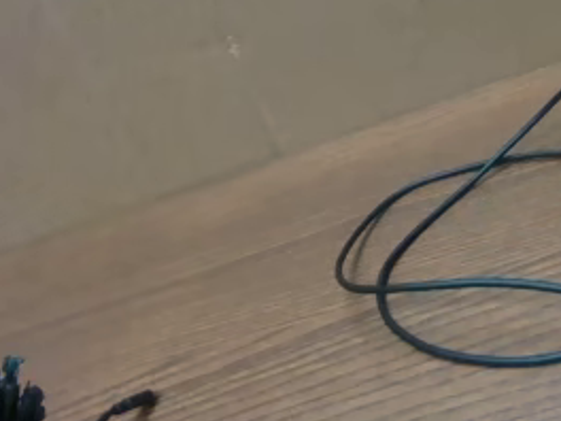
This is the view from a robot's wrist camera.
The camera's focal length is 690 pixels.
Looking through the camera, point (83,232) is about 723 millimeters away.
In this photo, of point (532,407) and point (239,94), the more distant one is point (239,94).
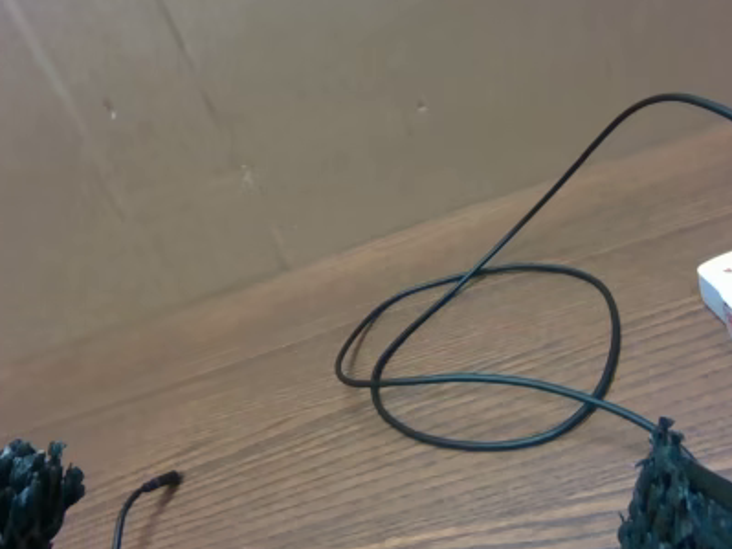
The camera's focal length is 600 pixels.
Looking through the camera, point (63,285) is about 687 millimeters away.
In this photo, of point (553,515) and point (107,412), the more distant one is point (107,412).
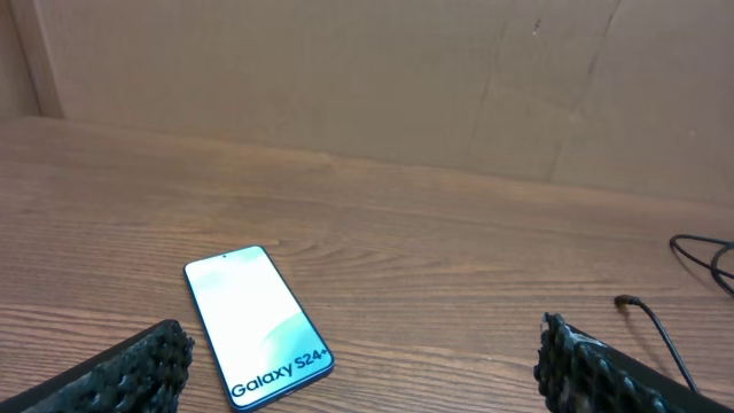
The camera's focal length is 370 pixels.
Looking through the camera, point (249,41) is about 545 millimeters away.
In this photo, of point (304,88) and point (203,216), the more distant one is point (304,88).
